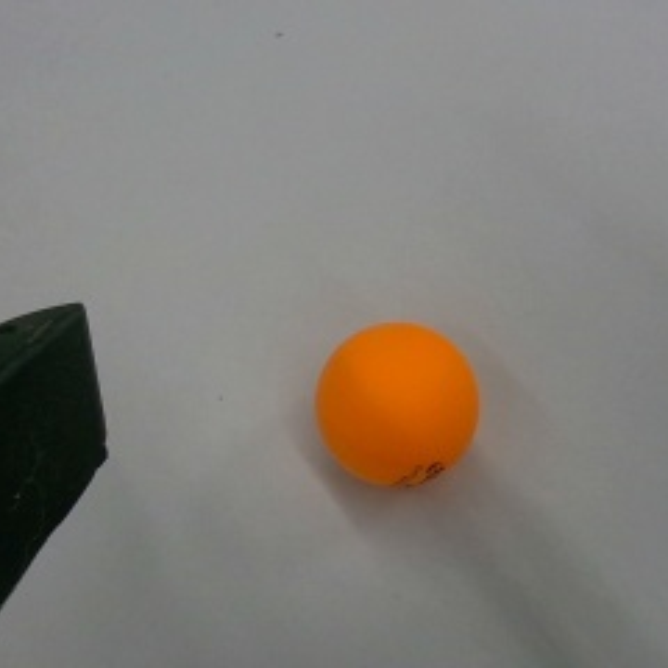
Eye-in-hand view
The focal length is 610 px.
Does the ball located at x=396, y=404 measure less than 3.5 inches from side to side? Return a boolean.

True

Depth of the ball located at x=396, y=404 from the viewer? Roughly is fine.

5 inches

